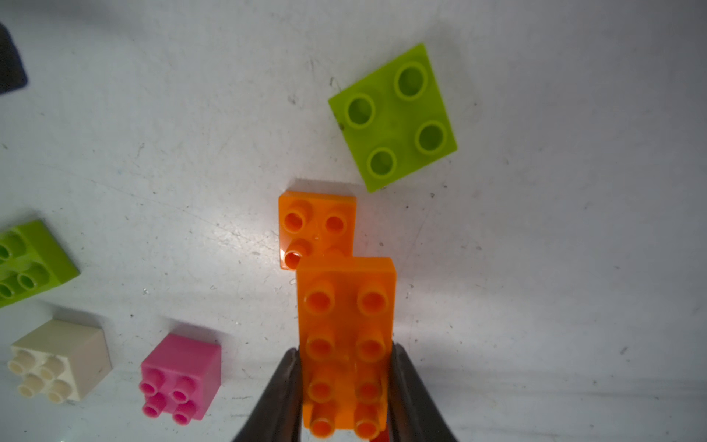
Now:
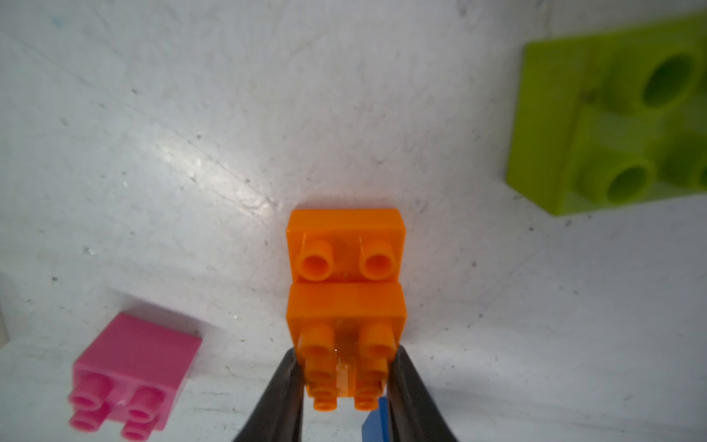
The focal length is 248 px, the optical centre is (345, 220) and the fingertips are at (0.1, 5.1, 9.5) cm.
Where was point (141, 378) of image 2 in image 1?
[180, 370]
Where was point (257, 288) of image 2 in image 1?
[244, 297]
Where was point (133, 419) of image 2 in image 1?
[176, 401]
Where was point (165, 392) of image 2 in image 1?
[195, 380]
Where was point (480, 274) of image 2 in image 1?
[390, 250]
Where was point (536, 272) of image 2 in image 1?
[433, 239]
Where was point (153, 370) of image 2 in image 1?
[188, 366]
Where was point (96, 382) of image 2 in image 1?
[154, 376]
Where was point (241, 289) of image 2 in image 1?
[235, 300]
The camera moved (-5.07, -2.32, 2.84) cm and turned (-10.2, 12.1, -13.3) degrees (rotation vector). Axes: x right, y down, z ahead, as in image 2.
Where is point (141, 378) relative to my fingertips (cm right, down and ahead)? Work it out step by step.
Match in image 1: (180, 370)
Lens distortion: small
Without the rotation = (180, 370) rotated by (10.2, -12.1, 13.3) degrees = (79, 287)
Parallax in y = 287 - 378 = -91 px
Pixels from centre = 287 - 220 = 67 px
Depth = (focal length × move down - pixels from centre × move ahead) / parallax = (248 × (-2.32) - 67 × 2.84) / (-91) = (-575.36 - 190.28) / (-91) = -765.64 / (-91) = 8.4 cm
Right of the camera ≈ -7.0 cm
Down from the camera ≈ 5.0 cm
Offset = (right, down, depth) - fingertips = (-7.0, 5.0, 8.4) - (0.1, 5.1, 9.5) = (-7.1, -0.1, -1.1) cm
Between the fingers? no
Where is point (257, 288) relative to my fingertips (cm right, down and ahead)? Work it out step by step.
Match in image 1: (244, 297)
Lens distortion: small
Without the rotation = (244, 297) rotated by (10.2, -12.1, 13.3) degrees = (169, 224)
Parallax in x = 169 - 257 = -88 px
Pixels from centre = 169 - 345 = -176 px
Depth = (focal length × move right - pixels from centre × move ahead) / parallax = (248 × (-5.07) - (-176) × 2.84) / (-88) = (-1257.36 - (-499.84)) / (-88) = -757.52 / (-88) = 8.6 cm
Right of the camera ≈ -3.1 cm
Down from the camera ≈ 2.2 cm
Offset = (right, down, depth) - fingertips = (-3.1, 2.2, 8.6) - (0.1, 5.1, 9.5) = (-3.2, -2.9, -0.9) cm
Between the fingers? no
